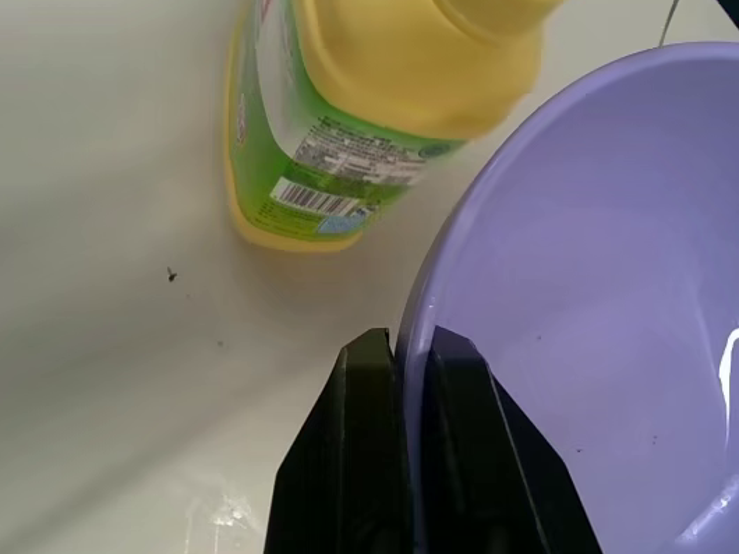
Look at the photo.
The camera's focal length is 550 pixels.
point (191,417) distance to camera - 0.224m
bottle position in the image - (357,99)
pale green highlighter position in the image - not in the image
